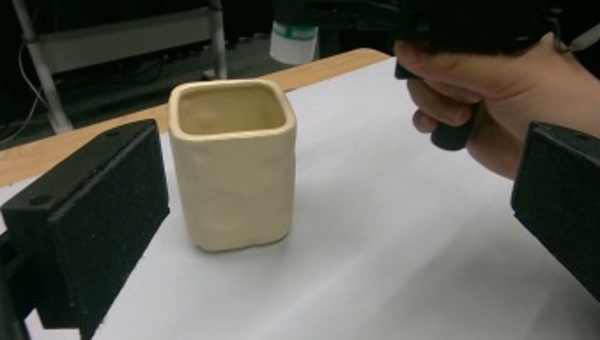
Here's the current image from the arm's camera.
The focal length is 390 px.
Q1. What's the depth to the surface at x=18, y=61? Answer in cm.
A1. Approx. 156.2 centimetres

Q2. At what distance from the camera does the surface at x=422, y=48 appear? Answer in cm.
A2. Approx. 18.6 centimetres

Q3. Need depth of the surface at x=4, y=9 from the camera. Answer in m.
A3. Approx. 1.511 metres

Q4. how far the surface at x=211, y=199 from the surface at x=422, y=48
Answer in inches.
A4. Approx. 6.5 inches

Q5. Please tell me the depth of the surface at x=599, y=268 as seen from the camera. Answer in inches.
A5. Approx. 2.8 inches

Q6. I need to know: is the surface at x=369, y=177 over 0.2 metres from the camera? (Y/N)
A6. Y

